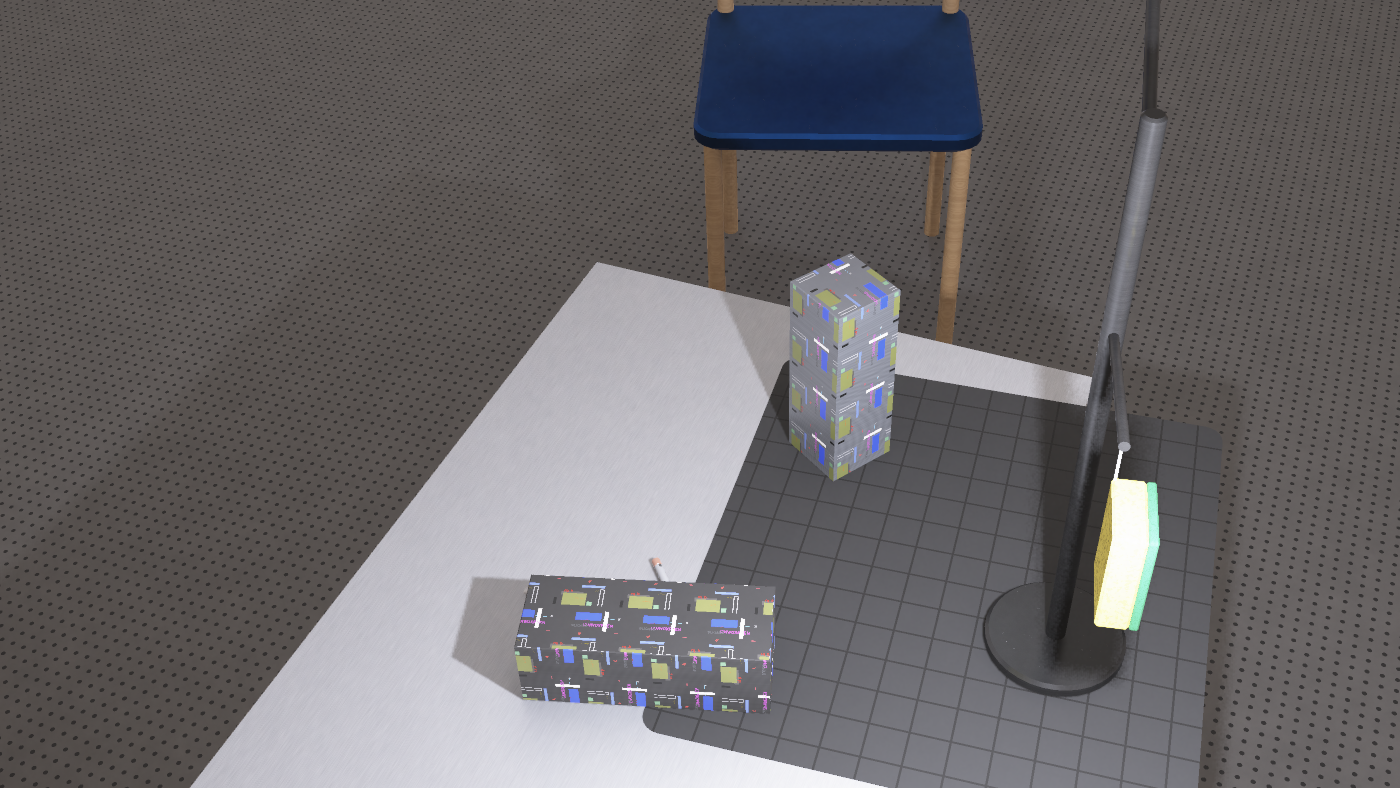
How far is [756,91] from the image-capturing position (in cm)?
237.9

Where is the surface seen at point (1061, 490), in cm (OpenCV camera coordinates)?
(33.9, 9.1, 142.2)

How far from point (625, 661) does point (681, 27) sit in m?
2.516

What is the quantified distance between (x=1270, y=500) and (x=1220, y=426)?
0.171 meters

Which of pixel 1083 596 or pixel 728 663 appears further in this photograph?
pixel 1083 596

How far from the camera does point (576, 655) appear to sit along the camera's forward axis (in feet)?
3.984

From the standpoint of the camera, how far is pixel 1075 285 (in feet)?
8.951

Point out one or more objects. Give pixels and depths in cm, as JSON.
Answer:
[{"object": "box", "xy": [647, 643], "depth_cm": 121.3}]

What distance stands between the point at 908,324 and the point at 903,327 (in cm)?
1.2

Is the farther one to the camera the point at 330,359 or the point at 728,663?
the point at 330,359

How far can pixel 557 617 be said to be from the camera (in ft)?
4.056

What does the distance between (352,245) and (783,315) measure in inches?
58.40

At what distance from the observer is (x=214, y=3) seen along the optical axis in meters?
3.662

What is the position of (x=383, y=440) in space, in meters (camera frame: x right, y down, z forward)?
(-0.519, 0.076, 2.481)

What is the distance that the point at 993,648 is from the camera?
1269mm

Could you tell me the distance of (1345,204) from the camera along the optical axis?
2887 millimetres

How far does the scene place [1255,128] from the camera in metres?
3.096

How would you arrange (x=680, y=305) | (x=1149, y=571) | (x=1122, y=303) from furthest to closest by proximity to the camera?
(x=680, y=305) → (x=1122, y=303) → (x=1149, y=571)
